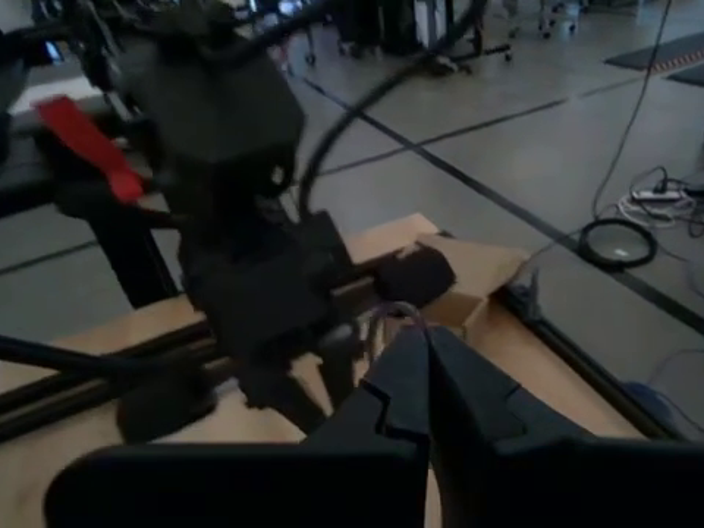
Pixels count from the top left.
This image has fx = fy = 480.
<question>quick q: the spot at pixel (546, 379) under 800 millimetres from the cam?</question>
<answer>yes</answer>
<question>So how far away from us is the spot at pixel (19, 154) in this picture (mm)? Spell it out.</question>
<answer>eight hundred ninety-four millimetres</answer>
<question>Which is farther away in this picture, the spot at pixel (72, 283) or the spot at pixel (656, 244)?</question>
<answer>the spot at pixel (72, 283)</answer>
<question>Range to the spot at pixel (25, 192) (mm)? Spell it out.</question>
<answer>eight hundred twenty-five millimetres</answer>
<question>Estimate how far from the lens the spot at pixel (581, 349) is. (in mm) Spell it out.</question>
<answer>five hundred seventy-four millimetres</answer>
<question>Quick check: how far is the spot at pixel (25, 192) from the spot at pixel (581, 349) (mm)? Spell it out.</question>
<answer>nine hundred millimetres</answer>
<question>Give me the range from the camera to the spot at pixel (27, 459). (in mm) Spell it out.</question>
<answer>five hundred eighty-three millimetres</answer>
